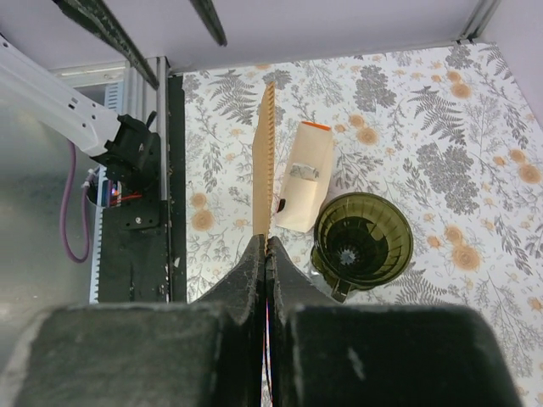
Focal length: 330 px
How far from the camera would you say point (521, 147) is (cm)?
63.5 centimeters

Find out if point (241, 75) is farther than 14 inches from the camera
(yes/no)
yes

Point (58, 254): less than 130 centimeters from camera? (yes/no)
yes

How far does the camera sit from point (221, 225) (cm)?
58.6 centimeters

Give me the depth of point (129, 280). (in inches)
21.5 inches

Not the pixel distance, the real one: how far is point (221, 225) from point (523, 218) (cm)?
53.1 centimeters

